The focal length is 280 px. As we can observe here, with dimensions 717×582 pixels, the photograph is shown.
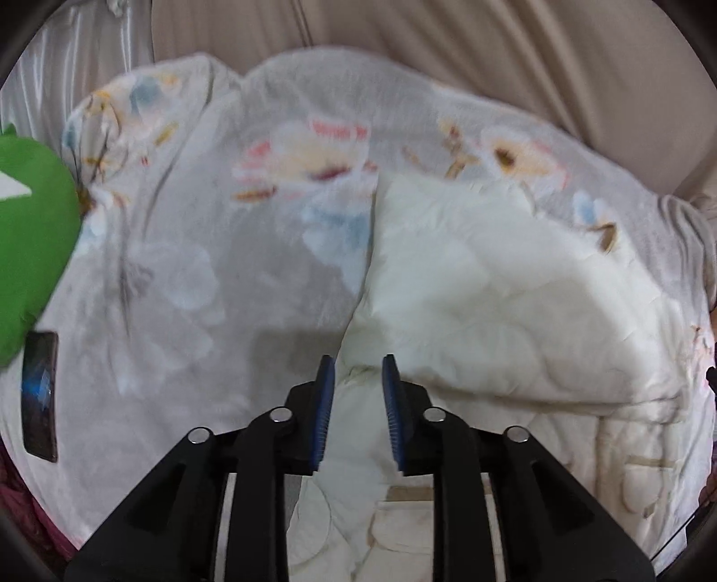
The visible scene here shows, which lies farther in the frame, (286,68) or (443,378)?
(286,68)

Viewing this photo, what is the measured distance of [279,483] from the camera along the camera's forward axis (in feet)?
0.175

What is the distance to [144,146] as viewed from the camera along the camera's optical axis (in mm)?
319

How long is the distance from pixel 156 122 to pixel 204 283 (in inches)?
15.55

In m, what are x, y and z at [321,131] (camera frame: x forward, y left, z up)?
(0.343, 0.052, 0.229)

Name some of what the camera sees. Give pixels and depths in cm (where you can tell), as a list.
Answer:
- dark phone (41,394)
- floral grey blanket (188,278): 22.7 cm
- green cushion (32,224)
- cream quilted garment (484,314): 17.0 cm

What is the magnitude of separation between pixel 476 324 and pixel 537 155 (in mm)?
360

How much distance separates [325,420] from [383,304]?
10.3 cm

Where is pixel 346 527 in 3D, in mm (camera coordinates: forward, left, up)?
(140, 8, -162)

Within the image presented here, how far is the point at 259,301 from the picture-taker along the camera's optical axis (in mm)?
222

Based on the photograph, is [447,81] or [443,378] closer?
[443,378]

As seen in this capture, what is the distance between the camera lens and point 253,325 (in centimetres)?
21.1

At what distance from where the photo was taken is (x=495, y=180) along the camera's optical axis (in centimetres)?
32.6

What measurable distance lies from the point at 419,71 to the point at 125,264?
571 millimetres

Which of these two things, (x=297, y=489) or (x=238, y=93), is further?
(x=238, y=93)

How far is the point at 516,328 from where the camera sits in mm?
160

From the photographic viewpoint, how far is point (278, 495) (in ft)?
0.163

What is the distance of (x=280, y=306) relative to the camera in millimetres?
221
